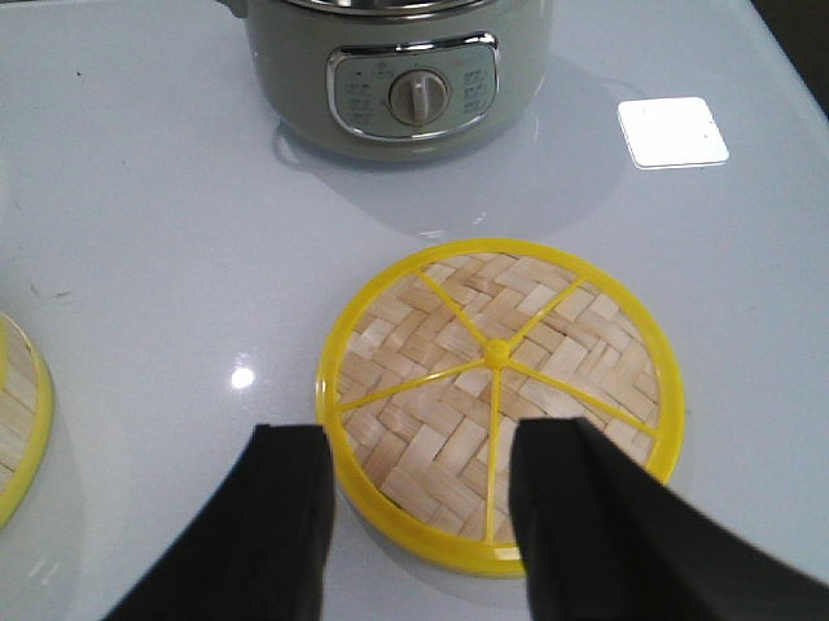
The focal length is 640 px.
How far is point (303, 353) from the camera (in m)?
0.429
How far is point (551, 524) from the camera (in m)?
0.085
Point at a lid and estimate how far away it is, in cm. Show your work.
Location: (479, 335)
Edge pixels: (345, 491), (638, 302)
Size in pixels = sqrt((638 - 345)^2 + (491 - 302)^2) = 349 px
True size: about 22.0 cm
Distance = focal length * true size / size in pixels = 640 * 22.0 / 349 = 40.3 cm
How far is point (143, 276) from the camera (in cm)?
47.2
